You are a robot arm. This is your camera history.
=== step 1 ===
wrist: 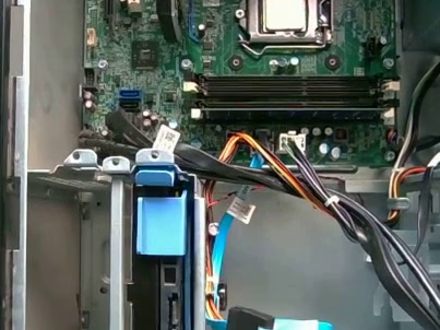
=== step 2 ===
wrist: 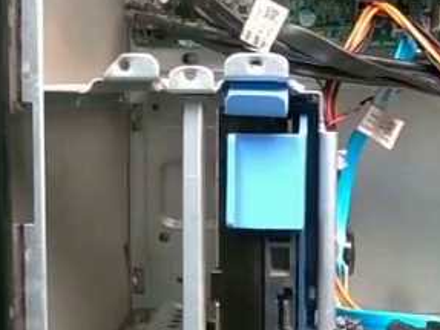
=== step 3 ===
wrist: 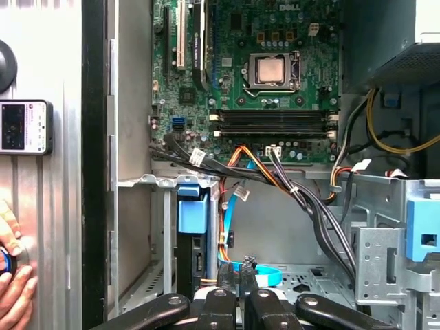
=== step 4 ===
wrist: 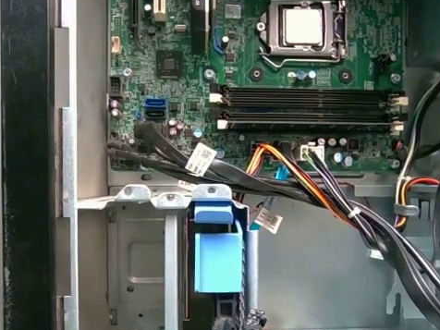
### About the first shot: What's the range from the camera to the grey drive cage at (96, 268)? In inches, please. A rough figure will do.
13

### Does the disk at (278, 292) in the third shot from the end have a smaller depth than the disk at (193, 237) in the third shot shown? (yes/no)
yes

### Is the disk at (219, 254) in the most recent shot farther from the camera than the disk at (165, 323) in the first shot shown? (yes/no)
no

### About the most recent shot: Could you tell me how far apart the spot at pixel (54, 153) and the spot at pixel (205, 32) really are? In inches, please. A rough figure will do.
5

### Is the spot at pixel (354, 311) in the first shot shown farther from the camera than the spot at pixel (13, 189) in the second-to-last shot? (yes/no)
no

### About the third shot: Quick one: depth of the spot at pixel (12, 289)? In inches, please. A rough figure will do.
15

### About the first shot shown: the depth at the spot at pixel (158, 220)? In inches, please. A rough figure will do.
8

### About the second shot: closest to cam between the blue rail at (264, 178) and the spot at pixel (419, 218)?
blue rail at (264, 178)

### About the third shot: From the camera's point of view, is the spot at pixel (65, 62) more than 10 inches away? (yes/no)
yes

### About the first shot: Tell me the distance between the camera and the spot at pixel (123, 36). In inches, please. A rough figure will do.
14

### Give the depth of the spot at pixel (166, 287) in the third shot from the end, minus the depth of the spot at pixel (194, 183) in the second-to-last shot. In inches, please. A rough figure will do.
4

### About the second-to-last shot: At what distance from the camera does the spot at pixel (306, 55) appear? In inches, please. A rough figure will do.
14

